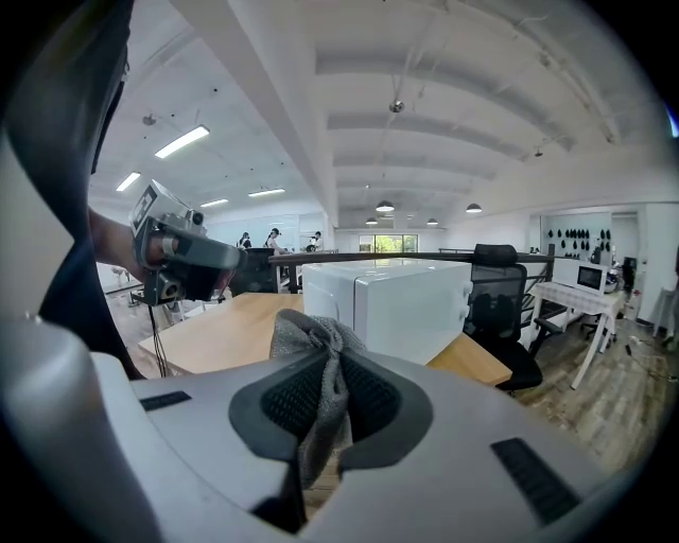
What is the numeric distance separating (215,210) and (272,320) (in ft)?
22.805

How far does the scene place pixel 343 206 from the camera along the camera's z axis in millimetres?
6362

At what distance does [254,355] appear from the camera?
0.423m

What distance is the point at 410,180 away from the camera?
15.973 feet

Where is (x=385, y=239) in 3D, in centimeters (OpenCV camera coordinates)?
(190.2, -126.0, 640.1)

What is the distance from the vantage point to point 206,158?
3.144 metres

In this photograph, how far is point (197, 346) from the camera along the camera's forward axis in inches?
16.61

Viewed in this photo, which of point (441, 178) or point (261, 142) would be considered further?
point (441, 178)

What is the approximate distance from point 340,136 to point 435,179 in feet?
11.911

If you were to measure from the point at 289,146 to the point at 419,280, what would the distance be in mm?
1859

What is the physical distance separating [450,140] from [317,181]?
3403mm

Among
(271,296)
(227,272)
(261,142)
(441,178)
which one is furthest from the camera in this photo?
(441,178)

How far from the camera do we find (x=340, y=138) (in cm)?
319.2

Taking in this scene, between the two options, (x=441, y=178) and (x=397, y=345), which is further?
(x=441, y=178)

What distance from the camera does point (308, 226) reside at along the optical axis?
5.733 meters

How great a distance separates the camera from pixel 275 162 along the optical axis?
4.072 metres

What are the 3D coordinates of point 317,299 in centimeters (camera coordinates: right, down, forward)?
(-5.1, 7.1, 37.5)
